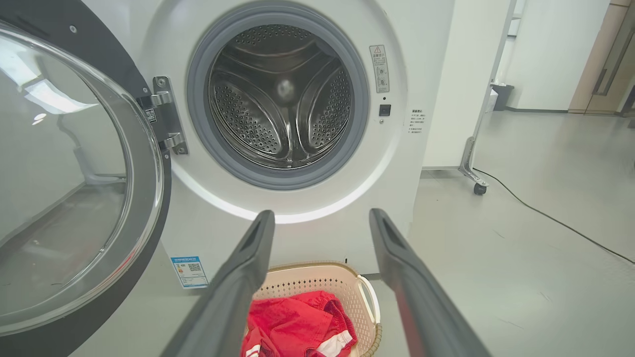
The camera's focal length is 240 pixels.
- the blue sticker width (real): 66 millimetres
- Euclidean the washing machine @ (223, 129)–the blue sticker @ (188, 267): 347 millimetres
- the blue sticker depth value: 582 millimetres
